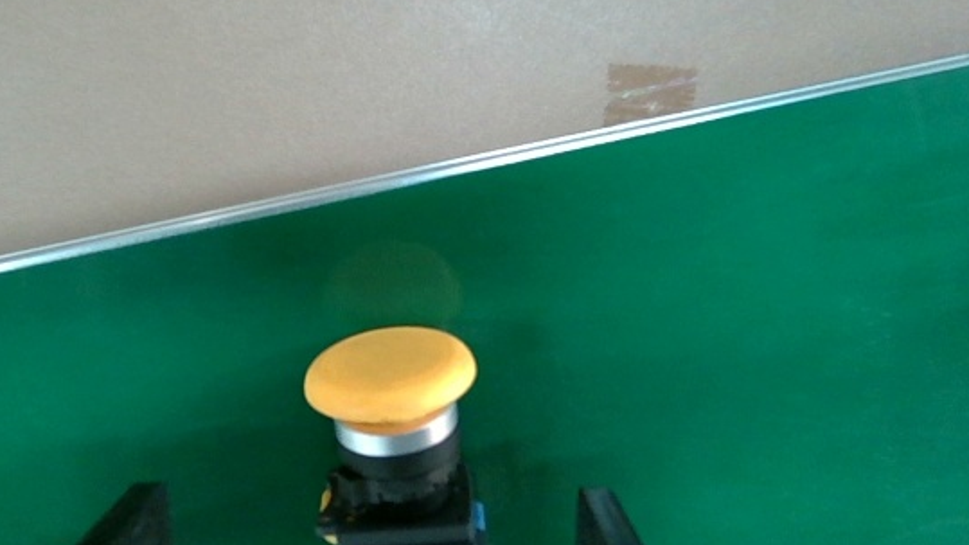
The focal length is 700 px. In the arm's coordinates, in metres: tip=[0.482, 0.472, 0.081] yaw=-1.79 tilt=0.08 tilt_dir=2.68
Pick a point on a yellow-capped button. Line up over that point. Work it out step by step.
Yellow-capped button: at (394, 511)
Where the gripper would land: (379, 506)
Error right in the image ≈ 0.004 m
Error up in the image ≈ 0.004 m
Image right, in the arm's axes = (cos(yaw), sin(yaw)) = (cos(-1.79), sin(-1.79)) = (-0.217, -0.976)
Image up, in the arm's axes = (-sin(yaw), cos(yaw)) = (0.976, -0.217)
Move = error right × image right + error up × image up = 0.004 × (-0.217, -0.976) + 0.004 × (0.976, -0.217) = (0.003, -0.005) m
Goal = tip + move = (0.482, 0.472) + (0.003, -0.005) = (0.485, 0.467) m
Distance to move = √(0.003² + (-0.005)²) = 0.006 m
Lined up before moving (within 0.02 m)? 0.006 < 0.02, so yes
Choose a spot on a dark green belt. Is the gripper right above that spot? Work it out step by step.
Dark green belt: at (782, 342)
Where the gripper would land: (379, 506)
Error right in the image ≈ 0.101 m
Error up in the image ≈ 0.034 m
Image right, in the arm's axes = (cos(yaw), sin(yaw)) = (cos(-1.79), sin(-1.79)) = (-0.217, -0.976)
Image up, in the arm's axes = (-sin(yaw), cos(yaw)) = (0.976, -0.217)
Move = error right × image right + error up × image up = 0.101 × (-0.217, -0.976) + 0.034 × (0.976, -0.217) = (0.011, -0.106) m
Goal = tip + move = (0.482, 0.472) + (0.011, -0.106) = (0.493, 0.366) m
Distance to move = √(0.011² + (-0.106)²) = 0.107 m
Lined up (within 0.02 m)? 0.107 ≥ 0.02, so no
